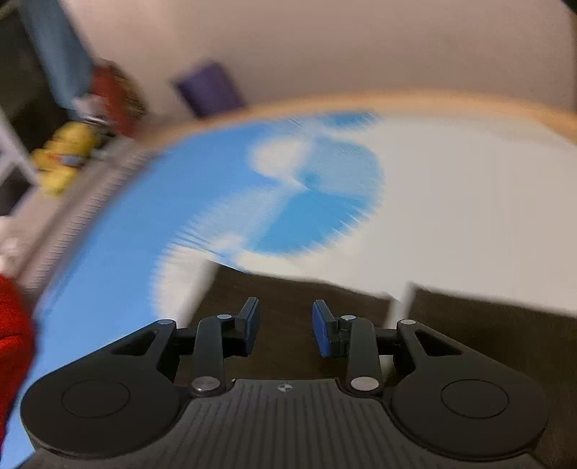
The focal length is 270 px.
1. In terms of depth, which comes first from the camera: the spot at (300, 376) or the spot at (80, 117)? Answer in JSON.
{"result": "spot at (300, 376)"}
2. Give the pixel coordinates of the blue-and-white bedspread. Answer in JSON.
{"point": [119, 252]}
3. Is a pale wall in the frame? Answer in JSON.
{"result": true}
